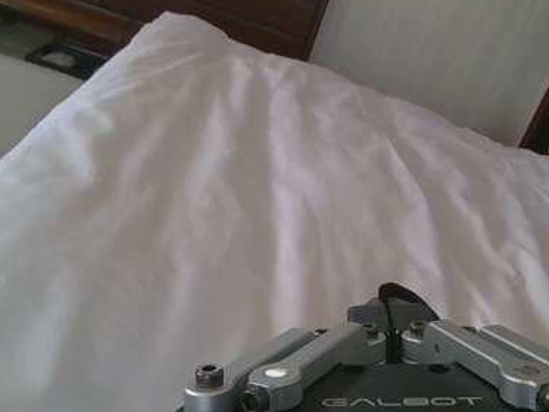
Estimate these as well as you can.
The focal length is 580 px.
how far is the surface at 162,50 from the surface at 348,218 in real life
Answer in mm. 550
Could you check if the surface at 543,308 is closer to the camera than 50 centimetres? nope
